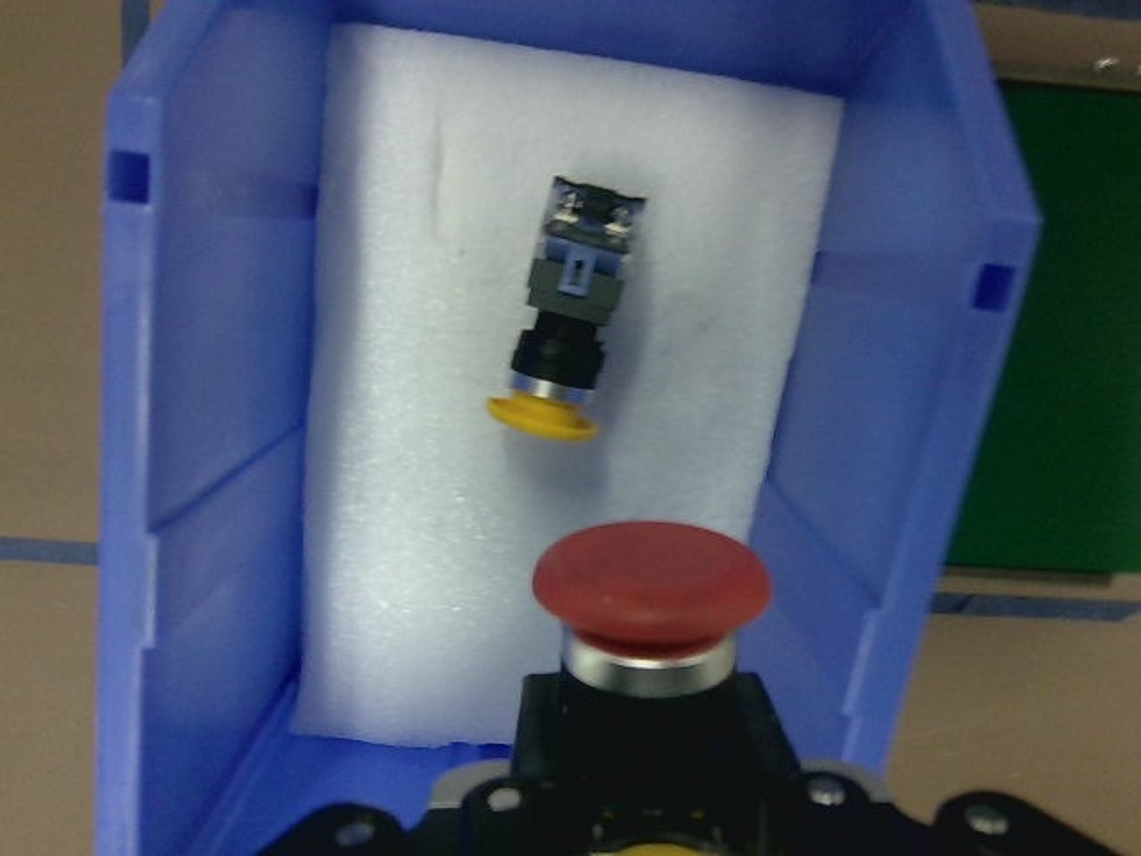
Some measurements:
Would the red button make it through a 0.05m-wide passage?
yes
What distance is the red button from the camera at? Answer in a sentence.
The camera is 0.12m from the red button.
